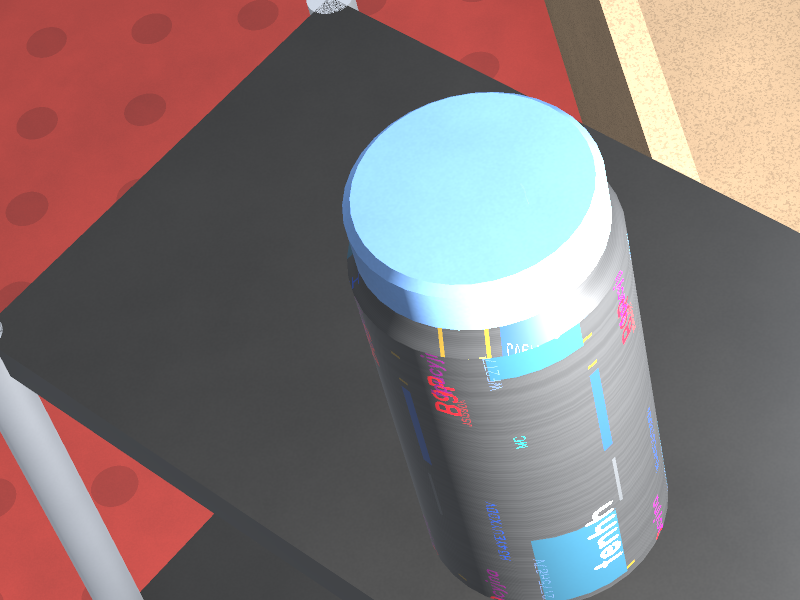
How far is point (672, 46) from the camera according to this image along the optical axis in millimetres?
1129

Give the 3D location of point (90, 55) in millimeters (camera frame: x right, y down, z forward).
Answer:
(-157, -124, 1199)

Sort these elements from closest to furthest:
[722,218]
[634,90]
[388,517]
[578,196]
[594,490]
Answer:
1. [578,196]
2. [594,490]
3. [388,517]
4. [722,218]
5. [634,90]

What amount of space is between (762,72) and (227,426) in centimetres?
53.9

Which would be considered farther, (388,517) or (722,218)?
(722,218)

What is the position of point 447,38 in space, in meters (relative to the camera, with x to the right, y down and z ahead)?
(0.023, -0.128, 1.163)

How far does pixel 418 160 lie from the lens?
50.7 cm

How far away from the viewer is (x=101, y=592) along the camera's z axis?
76.9cm

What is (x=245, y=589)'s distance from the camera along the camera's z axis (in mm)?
788

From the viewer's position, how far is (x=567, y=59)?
1106mm

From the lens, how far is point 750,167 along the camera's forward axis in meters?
1.076

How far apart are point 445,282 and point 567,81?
0.658 metres

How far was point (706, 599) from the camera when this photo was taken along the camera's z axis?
0.578m

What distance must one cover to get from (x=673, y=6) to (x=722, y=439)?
570 mm

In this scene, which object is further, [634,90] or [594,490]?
[634,90]

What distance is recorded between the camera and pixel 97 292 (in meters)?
0.672

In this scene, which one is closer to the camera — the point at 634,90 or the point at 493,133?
the point at 493,133

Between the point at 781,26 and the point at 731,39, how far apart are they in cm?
2.4

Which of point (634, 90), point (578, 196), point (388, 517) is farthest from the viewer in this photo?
point (634, 90)

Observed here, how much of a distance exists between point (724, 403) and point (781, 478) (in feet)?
0.090

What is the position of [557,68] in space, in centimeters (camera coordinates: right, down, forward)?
(7.6, -11.1, 113.8)

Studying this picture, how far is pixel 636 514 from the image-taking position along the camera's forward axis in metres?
0.566

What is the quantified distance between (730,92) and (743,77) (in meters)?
0.011
